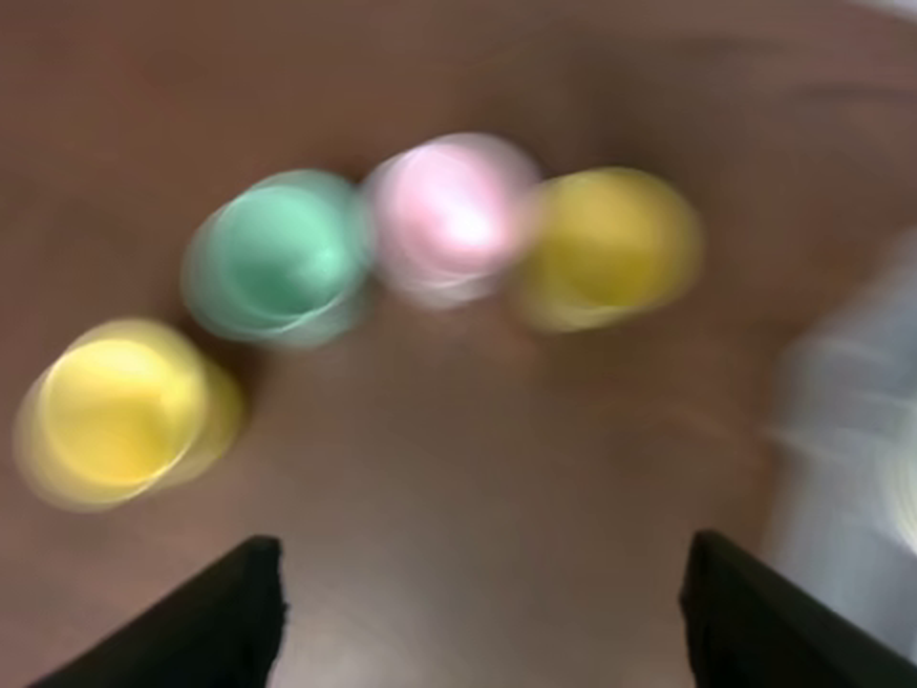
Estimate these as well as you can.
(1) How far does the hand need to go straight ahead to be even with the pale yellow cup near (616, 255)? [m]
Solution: The pale yellow cup near (616, 255): 0.228m.
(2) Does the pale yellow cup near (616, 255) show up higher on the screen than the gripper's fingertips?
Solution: Yes.
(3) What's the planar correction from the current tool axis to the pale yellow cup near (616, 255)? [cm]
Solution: Go 7.3cm to the right and 2.4cm down.
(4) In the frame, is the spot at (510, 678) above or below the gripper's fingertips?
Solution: In the frame, the spot at (510, 678) is below the gripper's fingertips.
